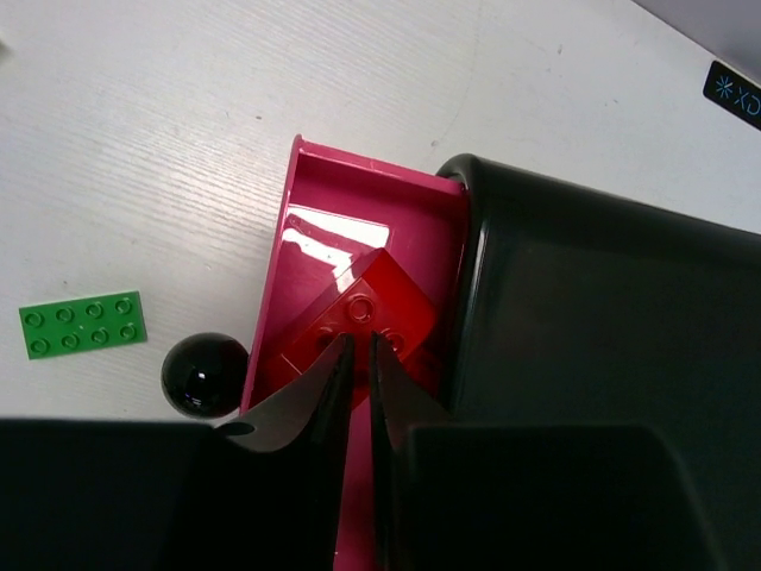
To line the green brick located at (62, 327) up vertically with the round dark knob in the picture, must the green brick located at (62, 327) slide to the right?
Yes
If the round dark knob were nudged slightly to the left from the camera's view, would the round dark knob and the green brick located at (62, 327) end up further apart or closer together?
Closer together
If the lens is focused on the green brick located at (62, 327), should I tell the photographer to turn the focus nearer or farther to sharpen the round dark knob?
Nearer
